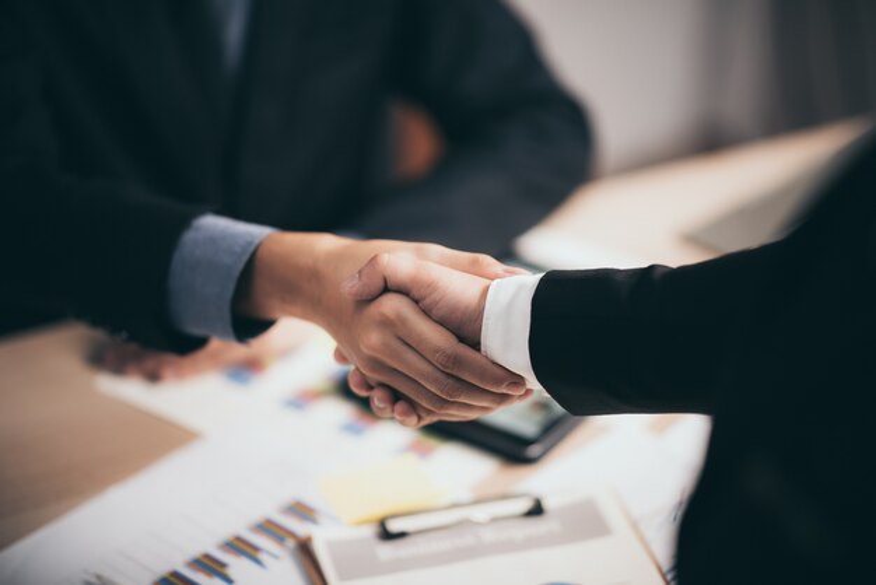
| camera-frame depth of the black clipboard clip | 0.863 m |
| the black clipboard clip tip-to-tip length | 0.115 m |
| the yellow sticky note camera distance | 0.914 m |
